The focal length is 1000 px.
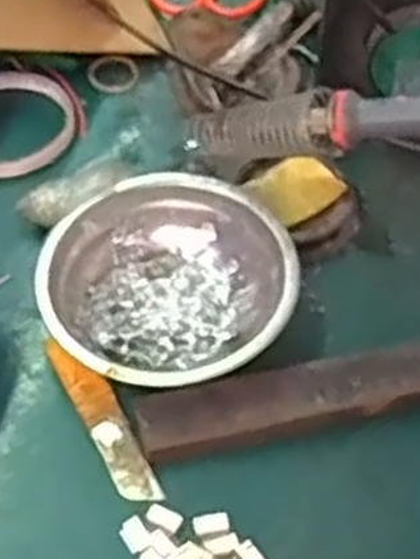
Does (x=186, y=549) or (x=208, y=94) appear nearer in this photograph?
(x=186, y=549)

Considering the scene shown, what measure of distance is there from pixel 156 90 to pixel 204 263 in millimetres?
148

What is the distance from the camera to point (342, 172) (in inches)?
23.15

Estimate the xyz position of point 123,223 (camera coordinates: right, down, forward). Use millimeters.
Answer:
(-47, -30, 546)

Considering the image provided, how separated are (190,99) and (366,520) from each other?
28.8 cm

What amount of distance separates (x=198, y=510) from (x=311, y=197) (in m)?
0.20

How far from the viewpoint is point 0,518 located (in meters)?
0.47

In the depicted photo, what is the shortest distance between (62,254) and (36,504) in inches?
5.06

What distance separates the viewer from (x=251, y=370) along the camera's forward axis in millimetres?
501

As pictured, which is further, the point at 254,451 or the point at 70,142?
the point at 70,142

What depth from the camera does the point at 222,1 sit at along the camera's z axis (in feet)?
2.28

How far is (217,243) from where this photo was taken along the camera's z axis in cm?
54.7

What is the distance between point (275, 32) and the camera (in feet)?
2.12

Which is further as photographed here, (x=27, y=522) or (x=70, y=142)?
(x=70, y=142)

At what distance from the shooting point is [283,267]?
513 mm

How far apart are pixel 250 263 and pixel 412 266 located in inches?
3.77

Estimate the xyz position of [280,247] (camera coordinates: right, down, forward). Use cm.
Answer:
(3.6, -1.6, 51.4)

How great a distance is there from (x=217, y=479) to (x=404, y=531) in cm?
9.1

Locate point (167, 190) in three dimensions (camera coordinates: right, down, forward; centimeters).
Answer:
(-2.3, -4.7, 53.9)

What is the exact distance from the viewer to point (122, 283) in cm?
53.8

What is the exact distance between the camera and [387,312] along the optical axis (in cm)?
54.4

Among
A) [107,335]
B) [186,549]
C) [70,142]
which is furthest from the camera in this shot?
[70,142]

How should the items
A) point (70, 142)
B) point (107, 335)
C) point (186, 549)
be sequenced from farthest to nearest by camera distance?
point (70, 142) → point (107, 335) → point (186, 549)
